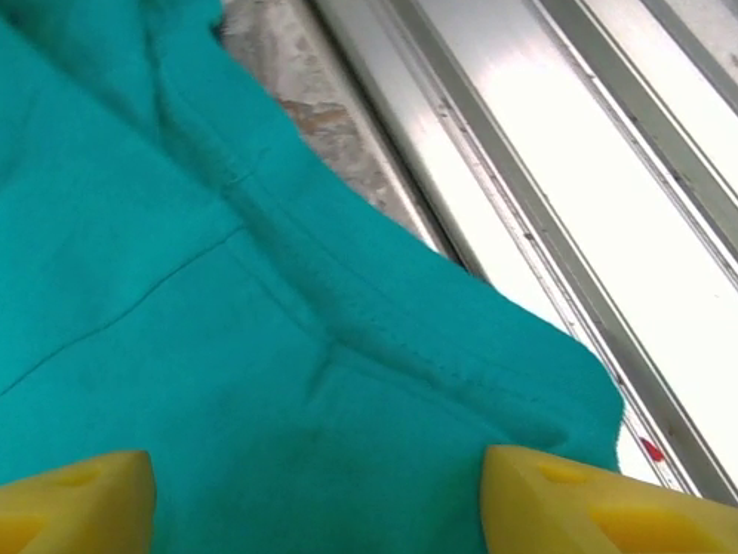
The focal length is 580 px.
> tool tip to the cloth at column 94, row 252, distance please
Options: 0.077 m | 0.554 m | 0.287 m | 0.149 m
0.077 m
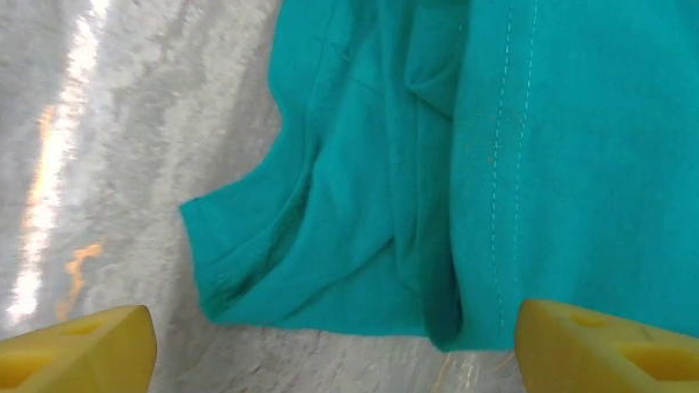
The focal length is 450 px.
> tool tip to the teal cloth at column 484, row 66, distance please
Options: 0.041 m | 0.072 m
0.072 m
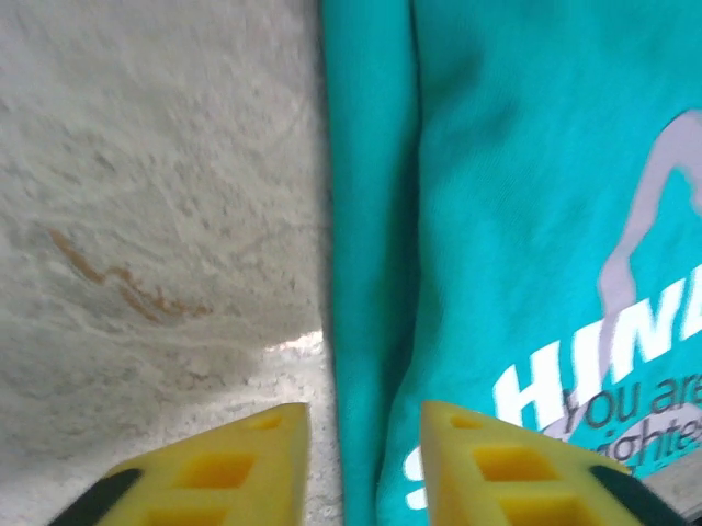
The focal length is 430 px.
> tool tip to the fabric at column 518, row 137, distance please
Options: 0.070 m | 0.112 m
0.070 m
